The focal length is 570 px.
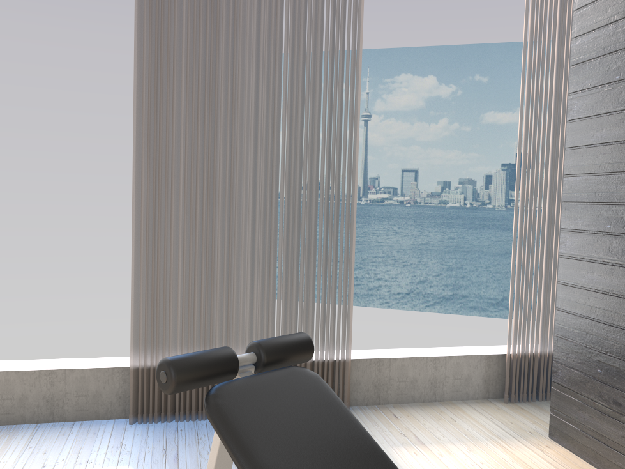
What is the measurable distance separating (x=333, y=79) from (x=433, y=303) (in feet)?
98.2

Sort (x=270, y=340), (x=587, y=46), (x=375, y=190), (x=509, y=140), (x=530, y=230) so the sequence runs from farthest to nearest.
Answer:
(x=375, y=190)
(x=509, y=140)
(x=530, y=230)
(x=587, y=46)
(x=270, y=340)

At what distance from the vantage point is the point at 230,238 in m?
2.79

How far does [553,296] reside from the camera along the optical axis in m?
3.24

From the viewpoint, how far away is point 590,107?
2.51m

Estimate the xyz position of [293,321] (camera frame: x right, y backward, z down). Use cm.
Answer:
(-10, -289, 44)

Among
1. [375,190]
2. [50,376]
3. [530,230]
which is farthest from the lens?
[375,190]

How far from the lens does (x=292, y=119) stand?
2825mm

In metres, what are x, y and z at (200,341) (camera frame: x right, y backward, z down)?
(-0.55, -2.79, 0.53)

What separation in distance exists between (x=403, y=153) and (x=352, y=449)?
3136 cm

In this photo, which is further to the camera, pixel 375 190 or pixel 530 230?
pixel 375 190

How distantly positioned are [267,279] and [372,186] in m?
29.9

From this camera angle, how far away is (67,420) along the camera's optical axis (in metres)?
2.74

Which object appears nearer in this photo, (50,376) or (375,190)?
(50,376)

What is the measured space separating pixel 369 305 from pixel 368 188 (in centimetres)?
678

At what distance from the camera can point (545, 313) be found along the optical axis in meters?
3.23

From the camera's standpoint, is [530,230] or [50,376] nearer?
[50,376]

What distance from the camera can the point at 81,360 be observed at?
9.45 ft

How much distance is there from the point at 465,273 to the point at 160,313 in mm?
29899

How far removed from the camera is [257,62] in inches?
110

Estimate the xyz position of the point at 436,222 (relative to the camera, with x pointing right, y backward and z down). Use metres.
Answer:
(6.87, -31.47, -0.69)

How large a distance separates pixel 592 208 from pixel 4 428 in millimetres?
2862

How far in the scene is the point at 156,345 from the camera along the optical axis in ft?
8.99
